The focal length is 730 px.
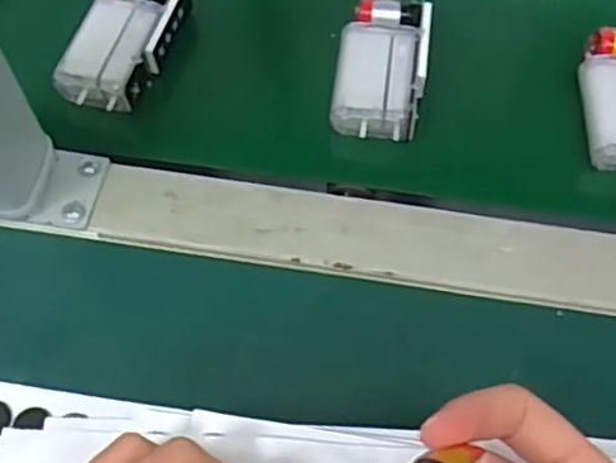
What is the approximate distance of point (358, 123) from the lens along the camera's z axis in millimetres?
355

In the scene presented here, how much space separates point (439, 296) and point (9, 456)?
0.610 feet

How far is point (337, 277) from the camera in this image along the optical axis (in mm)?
328

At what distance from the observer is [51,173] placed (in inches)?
13.72

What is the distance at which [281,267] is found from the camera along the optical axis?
1.082 ft

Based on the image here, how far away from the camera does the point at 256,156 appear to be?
0.896m

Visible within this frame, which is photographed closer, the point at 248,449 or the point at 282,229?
the point at 248,449

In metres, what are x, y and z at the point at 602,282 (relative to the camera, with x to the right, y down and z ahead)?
(0.133, 0.023, 0.324)

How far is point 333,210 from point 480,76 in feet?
1.957

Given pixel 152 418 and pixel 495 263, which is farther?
pixel 495 263

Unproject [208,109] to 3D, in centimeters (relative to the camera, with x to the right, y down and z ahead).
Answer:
(-11.6, -14.3, 86.8)

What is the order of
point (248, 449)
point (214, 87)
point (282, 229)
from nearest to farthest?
point (248, 449), point (282, 229), point (214, 87)

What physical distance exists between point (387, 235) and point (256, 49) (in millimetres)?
570

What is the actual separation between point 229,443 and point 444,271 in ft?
0.398

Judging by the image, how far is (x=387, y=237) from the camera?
33.6cm

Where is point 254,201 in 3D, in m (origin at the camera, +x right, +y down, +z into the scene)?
(-0.025, -0.014, 0.347)

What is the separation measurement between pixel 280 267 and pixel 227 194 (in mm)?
47

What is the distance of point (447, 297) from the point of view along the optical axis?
32.3 centimetres

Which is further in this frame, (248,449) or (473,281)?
(473,281)

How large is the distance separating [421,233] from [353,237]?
1.25 inches

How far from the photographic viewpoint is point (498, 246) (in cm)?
33.1

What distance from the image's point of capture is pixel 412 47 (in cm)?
36.5

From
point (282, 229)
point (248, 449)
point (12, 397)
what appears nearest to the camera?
point (248, 449)
